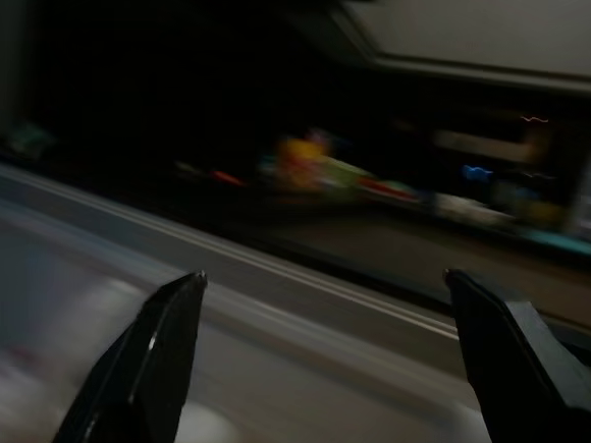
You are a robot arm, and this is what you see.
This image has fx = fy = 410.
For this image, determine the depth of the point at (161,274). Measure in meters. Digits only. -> 0.299
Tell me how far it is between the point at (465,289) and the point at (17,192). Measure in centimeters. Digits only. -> 37.5
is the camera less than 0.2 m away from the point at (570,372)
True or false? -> true
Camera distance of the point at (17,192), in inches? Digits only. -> 13.7
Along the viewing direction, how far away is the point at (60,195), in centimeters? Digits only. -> 33.2
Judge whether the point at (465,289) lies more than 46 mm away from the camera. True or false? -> true
